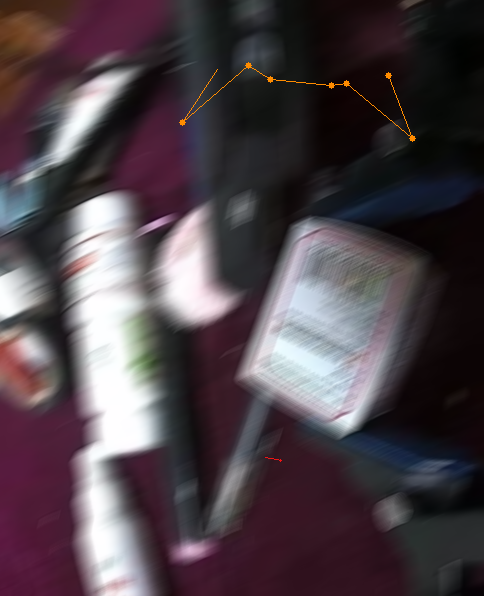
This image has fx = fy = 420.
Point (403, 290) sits eighty-nine millimetres from the camera.
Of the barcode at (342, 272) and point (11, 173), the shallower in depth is the barcode at (342, 272).
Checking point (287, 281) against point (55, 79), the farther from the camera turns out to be point (55, 79).
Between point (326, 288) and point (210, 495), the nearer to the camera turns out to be point (326, 288).
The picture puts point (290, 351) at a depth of one hundred one millimetres.
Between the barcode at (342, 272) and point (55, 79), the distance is three hundred seventy-one millimetres.
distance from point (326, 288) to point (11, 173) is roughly three hundred sixty-five millimetres
